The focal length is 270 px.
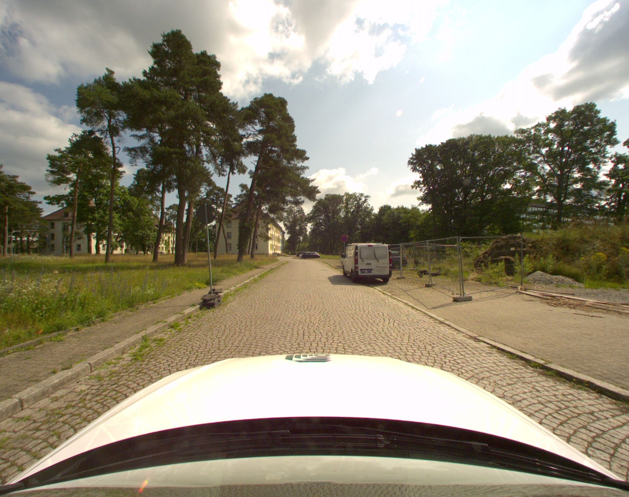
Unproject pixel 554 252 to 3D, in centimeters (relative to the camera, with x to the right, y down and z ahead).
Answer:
(1229, 20, 1463)

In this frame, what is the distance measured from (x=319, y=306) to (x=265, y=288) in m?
4.29

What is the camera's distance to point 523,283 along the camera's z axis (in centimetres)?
1167

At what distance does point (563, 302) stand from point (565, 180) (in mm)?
55451

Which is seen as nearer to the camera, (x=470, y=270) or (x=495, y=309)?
(x=495, y=309)

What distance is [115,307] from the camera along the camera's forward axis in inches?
246

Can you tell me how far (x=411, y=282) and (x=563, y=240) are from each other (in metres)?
9.10

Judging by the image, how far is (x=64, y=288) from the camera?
576cm

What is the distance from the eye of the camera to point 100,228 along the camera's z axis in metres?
46.7

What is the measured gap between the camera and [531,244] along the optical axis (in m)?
15.9

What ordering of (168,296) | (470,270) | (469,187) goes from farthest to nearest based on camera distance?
(469,187), (470,270), (168,296)

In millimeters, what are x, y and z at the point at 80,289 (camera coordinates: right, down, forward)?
(-5263, 916, 5927)

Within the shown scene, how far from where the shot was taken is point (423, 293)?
9.81 m

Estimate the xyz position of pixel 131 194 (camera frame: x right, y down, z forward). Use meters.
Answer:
(-38.12, -11.10, 55.38)

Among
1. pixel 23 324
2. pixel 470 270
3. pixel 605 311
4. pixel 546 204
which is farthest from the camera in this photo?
pixel 546 204

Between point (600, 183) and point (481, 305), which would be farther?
point (600, 183)

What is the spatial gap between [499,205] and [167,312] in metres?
65.6

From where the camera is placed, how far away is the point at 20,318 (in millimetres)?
4506

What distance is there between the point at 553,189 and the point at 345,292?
55.8 meters

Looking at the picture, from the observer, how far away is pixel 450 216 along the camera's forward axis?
61.3m

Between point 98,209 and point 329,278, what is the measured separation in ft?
167

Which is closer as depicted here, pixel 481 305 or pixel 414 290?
pixel 481 305

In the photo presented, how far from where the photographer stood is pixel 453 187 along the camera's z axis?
6269cm
